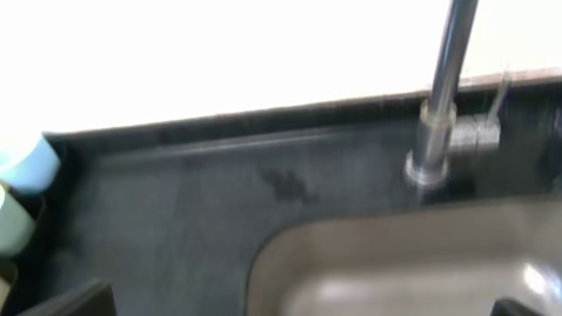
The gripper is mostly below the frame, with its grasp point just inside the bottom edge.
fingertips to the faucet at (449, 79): 12.9 inches.
